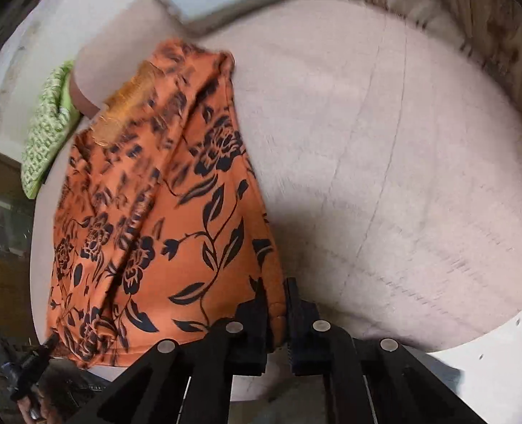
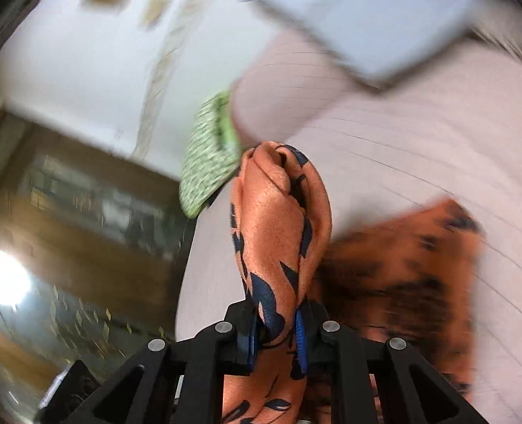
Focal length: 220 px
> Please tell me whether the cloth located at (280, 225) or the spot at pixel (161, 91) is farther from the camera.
the spot at pixel (161, 91)
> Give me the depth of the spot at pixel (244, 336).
7.6 cm
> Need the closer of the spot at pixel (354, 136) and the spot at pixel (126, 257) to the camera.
the spot at pixel (354, 136)
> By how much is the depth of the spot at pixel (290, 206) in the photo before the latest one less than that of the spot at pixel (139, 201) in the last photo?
116.6 cm
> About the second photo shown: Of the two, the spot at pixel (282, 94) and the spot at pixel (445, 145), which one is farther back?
the spot at pixel (282, 94)
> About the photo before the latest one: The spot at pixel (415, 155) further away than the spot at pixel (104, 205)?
no
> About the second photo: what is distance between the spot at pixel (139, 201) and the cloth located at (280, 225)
147.9 cm
